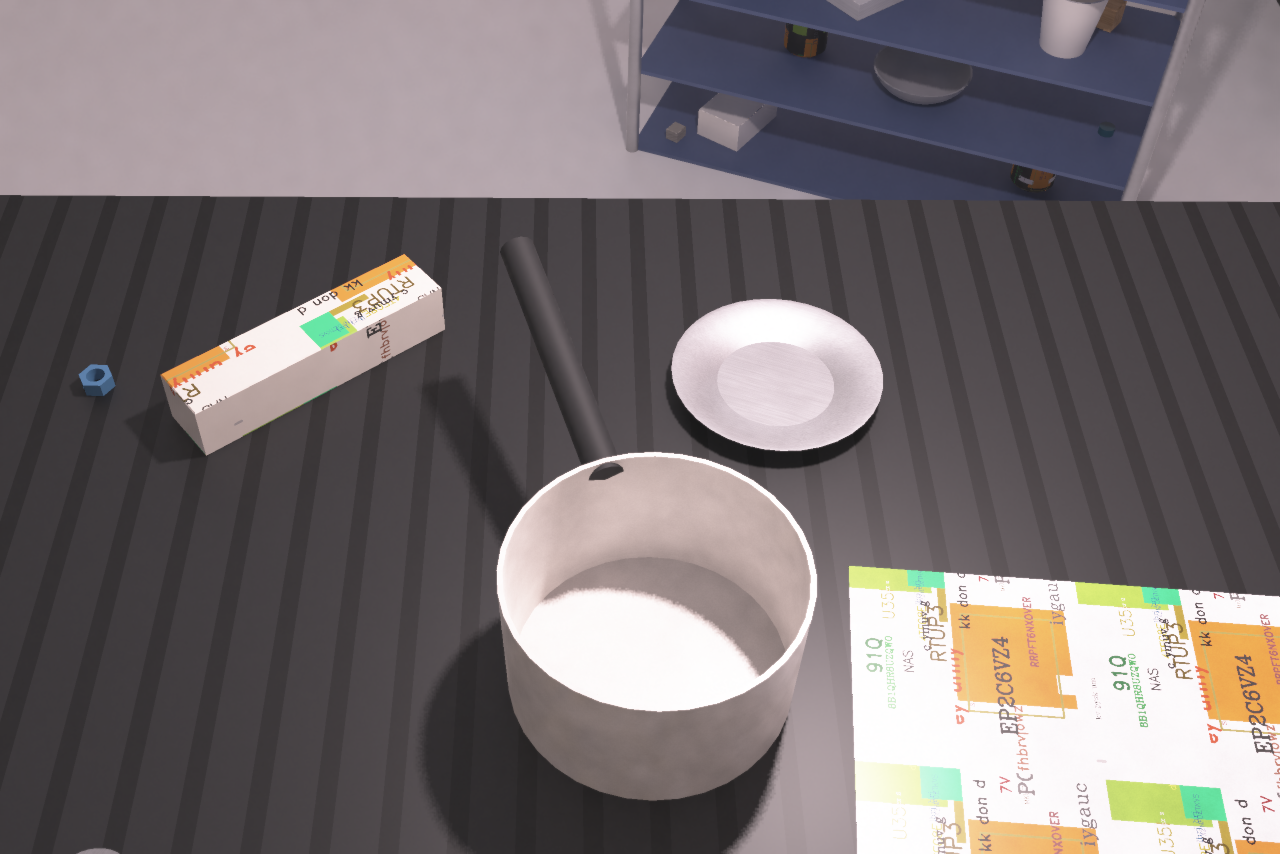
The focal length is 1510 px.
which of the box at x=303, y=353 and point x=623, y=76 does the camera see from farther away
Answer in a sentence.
In terms of distance to the camera, between the box at x=303, y=353 and point x=623, y=76 the larger belongs to point x=623, y=76.

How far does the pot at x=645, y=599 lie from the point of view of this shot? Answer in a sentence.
Looking through the camera, the pot at x=645, y=599 is about 90.1 cm away.

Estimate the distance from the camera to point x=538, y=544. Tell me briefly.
In camera coordinates, point x=538, y=544 has a depth of 86.0 cm.

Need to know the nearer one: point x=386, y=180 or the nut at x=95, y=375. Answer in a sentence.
Between point x=386, y=180 and the nut at x=95, y=375, the one that comes first in depth is the nut at x=95, y=375.

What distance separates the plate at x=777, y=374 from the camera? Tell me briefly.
The plate at x=777, y=374 is at a depth of 103.1 cm.

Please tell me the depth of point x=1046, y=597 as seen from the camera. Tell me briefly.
Point x=1046, y=597 lies at roughly 91.6 cm from the camera.

